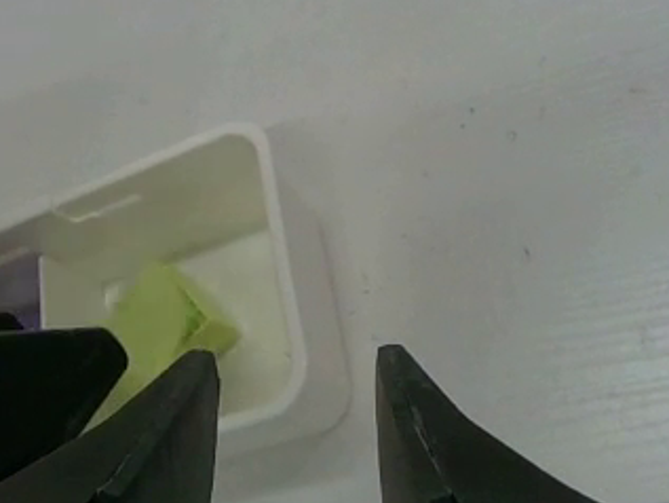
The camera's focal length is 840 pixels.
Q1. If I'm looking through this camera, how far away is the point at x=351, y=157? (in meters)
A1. 0.318 meters

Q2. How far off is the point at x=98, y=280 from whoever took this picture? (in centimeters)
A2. 33.8 centimeters

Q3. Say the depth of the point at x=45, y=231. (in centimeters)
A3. 30.5 centimeters

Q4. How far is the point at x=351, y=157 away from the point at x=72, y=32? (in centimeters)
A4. 17.7 centimeters

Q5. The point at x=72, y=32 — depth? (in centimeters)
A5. 40.7 centimeters

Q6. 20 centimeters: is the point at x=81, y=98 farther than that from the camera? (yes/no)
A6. Yes

